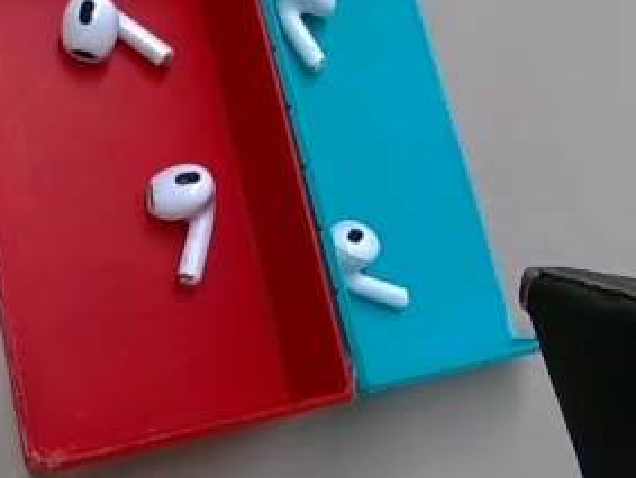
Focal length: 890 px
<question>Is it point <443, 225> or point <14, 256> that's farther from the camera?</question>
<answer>point <443, 225></answer>
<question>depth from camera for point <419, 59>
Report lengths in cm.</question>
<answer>about 28.3 cm</answer>
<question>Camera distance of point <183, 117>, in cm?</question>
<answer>about 24.2 cm</answer>
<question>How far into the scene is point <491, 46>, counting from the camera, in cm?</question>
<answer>about 30.0 cm</answer>
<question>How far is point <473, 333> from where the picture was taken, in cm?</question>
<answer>about 26.4 cm</answer>
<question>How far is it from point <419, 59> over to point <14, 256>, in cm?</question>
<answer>about 14.1 cm</answer>
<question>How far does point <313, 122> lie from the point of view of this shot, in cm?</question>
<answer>about 26.1 cm</answer>
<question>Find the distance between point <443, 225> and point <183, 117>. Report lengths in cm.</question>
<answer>about 8.4 cm</answer>
